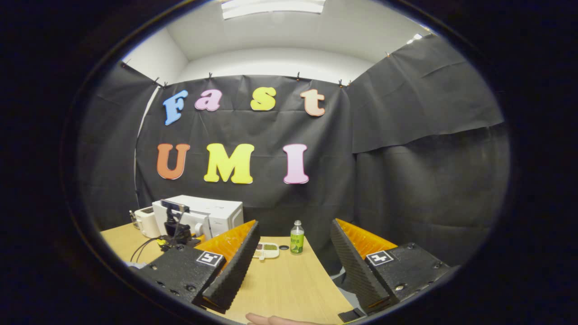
* **point <415, 164> depth estimate:** 48 centimetres
* **viewer distance to point <384, 95>:** 66 centimetres
* **depth of point <329, 116>:** 101 centimetres
* **point <333, 110> depth value:** 102 centimetres
* **point <259, 97> camera range:** 100 centimetres
* **point <264, 197> camera depth:** 92 centimetres
* **depth at point <238, 91>:** 98 centimetres
